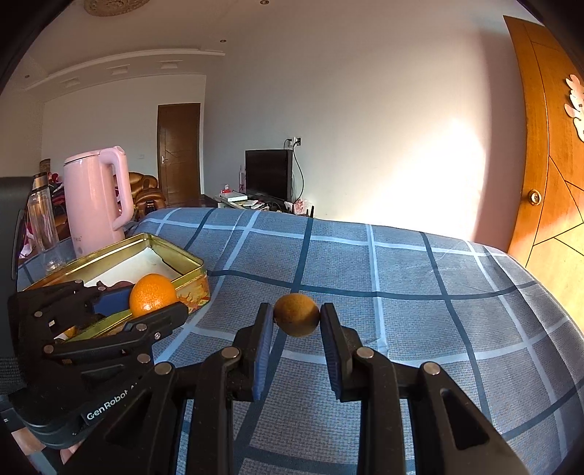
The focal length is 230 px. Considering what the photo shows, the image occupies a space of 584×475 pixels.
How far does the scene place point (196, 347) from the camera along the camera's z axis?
0.641 ft

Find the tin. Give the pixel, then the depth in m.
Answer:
[183, 259], 0.297 m

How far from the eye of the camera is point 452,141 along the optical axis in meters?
0.831

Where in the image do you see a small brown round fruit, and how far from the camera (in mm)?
[296,320], 116 mm

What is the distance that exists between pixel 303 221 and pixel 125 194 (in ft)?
1.155

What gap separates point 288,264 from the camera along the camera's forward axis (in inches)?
13.33

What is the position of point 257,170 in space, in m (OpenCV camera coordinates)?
(-0.357, -0.779, 2.059)

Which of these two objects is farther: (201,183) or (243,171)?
(201,183)

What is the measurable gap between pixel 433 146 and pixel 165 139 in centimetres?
426.7

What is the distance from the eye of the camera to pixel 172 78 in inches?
111.92

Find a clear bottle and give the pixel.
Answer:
(42, 219)

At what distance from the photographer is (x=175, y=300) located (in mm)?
147

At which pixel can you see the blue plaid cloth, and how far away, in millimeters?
(402, 292), 277 millimeters

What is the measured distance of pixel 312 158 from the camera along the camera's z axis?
1680mm

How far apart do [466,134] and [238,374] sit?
127.0 cm

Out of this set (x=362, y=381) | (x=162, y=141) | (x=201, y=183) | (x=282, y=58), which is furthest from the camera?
(x=201, y=183)

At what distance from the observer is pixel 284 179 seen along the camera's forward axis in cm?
176.4

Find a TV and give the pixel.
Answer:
[268,177]

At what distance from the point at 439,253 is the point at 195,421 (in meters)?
0.391

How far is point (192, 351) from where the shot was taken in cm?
18.9

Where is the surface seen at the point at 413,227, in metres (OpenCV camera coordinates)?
(0.688, -0.141, 1.169)

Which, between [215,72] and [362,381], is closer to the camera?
[362,381]
